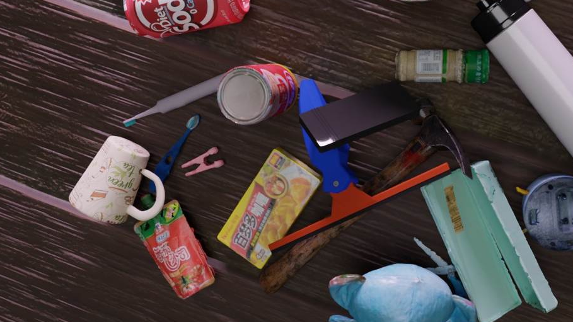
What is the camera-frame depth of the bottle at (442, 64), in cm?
69.2
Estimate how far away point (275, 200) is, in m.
0.759
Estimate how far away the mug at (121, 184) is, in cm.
77.8
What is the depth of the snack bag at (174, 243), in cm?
80.5
